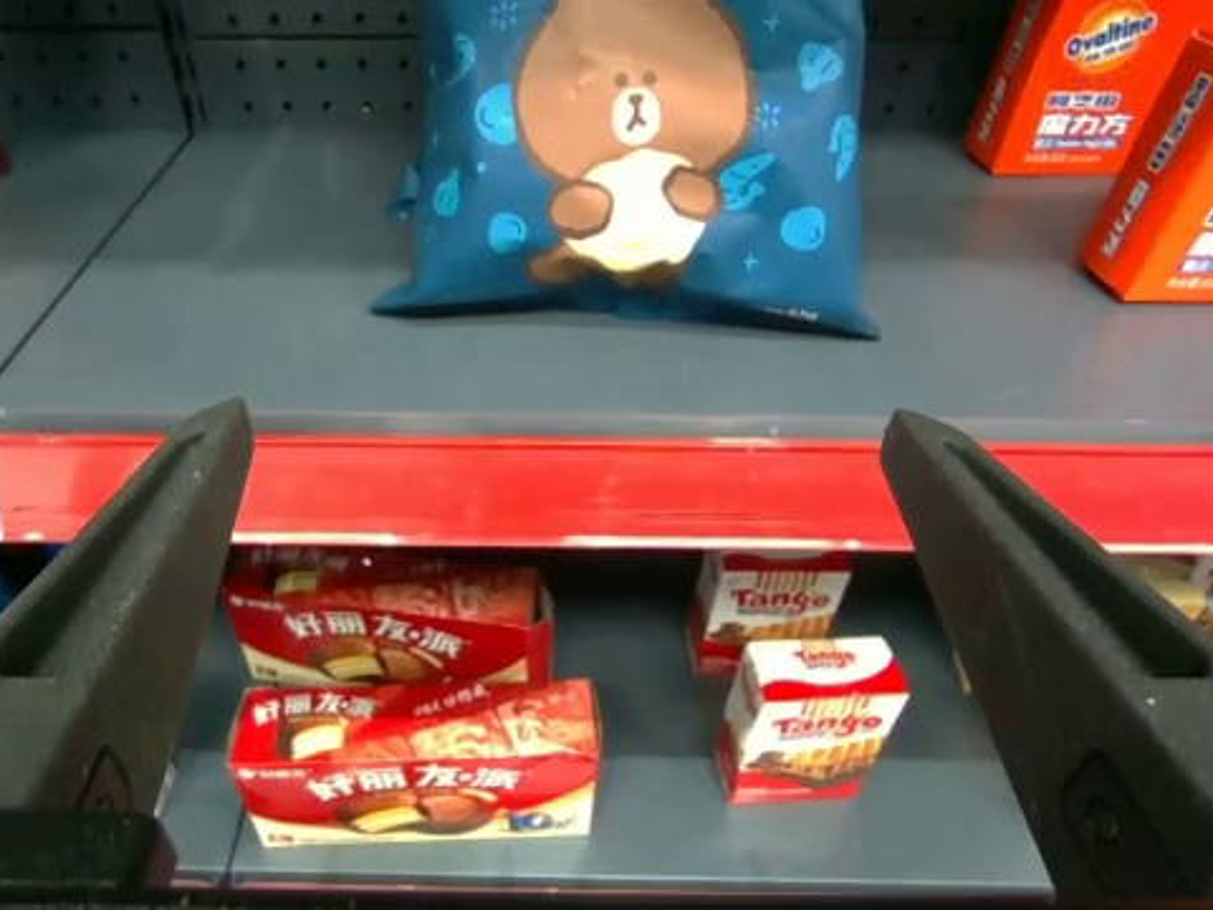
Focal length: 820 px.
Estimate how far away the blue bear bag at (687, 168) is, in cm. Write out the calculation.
Real size ≈ 17.7 cm
Endpoints: (413, 168), (857, 168)
Size in pixels = 857 - 413 = 444 px
Distance from the camera = focal length × real size / size in pixels = 820 × 17.7 / 444 = 32.7 cm
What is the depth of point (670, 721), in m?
0.660
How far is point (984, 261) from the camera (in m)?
0.397
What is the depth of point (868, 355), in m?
0.337
